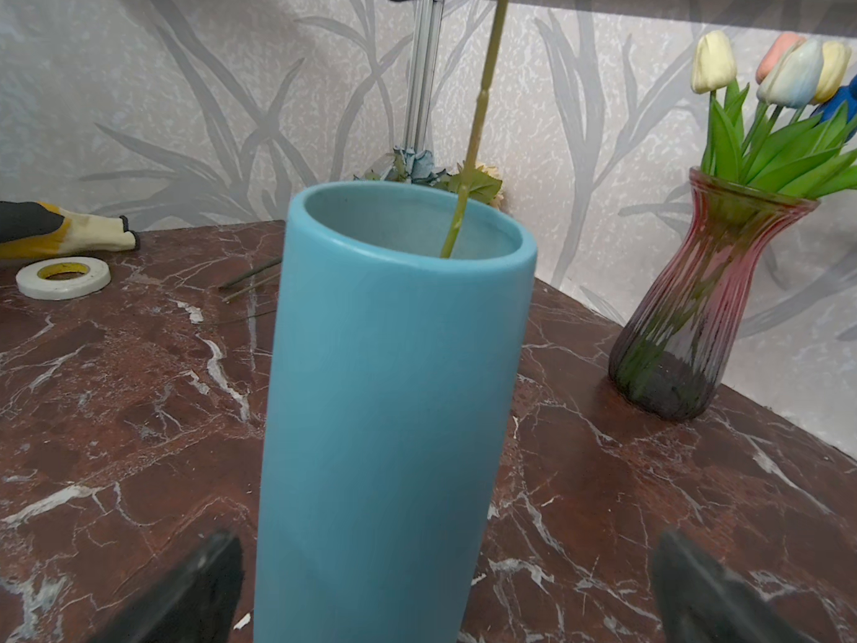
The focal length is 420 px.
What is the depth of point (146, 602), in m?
0.07
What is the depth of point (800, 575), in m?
0.30
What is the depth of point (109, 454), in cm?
28.5
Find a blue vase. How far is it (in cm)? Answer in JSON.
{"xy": [401, 326], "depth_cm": 9.5}
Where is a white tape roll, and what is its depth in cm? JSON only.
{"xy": [38, 287], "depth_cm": 40.9}
